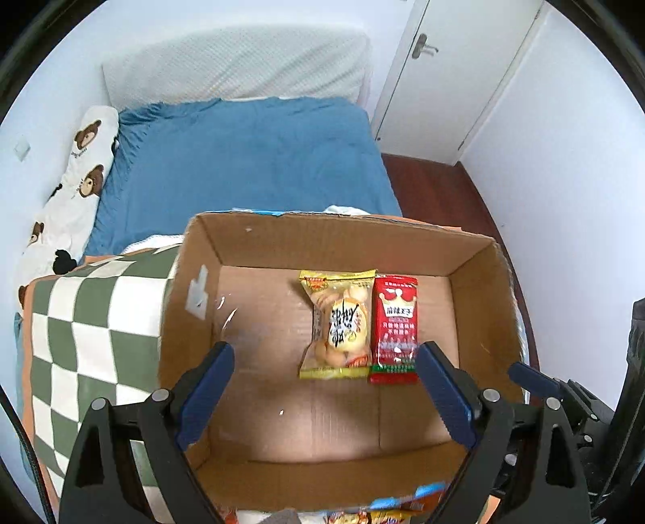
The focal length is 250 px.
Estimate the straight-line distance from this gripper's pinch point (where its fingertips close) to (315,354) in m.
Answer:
0.157

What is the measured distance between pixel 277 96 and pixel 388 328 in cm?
126.4

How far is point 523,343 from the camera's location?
0.629ft

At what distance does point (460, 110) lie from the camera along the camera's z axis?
49.85 inches

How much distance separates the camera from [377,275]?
31.5 cm

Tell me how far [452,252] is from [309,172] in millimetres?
666

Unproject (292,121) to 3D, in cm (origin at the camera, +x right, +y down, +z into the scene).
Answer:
(-12.6, -64.5, 94.8)

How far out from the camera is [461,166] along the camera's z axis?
5.638 ft

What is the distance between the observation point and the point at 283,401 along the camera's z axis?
257mm

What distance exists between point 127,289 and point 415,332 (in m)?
0.362

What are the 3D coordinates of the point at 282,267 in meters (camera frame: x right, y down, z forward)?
(-0.049, -0.005, 0.310)

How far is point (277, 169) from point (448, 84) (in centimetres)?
126.4

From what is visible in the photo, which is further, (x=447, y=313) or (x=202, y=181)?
(x=202, y=181)

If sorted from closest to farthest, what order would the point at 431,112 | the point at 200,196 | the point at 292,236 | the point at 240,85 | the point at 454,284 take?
the point at 292,236 → the point at 454,284 → the point at 200,196 → the point at 240,85 → the point at 431,112

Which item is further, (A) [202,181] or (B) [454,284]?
(A) [202,181]

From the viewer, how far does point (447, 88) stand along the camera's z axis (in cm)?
111.9

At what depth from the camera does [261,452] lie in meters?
0.227

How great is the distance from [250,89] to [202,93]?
9.69 inches

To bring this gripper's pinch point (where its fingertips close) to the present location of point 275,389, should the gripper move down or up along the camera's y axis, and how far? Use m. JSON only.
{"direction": "down", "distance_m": 0.100}

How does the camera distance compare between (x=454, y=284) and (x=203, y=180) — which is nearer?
(x=454, y=284)

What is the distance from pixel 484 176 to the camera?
150.4 centimetres

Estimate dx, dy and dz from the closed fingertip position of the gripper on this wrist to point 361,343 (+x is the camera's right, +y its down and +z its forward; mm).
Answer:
(45, 48, 145)

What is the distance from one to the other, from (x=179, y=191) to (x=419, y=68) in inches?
55.20

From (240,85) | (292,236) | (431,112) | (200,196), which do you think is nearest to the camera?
(292,236)

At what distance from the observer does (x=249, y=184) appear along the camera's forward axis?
2.536 feet

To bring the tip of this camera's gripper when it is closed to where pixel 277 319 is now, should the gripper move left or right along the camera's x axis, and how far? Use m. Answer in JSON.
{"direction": "left", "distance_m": 0.051}

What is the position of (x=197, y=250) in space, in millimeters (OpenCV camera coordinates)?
(-128, -21, 237)
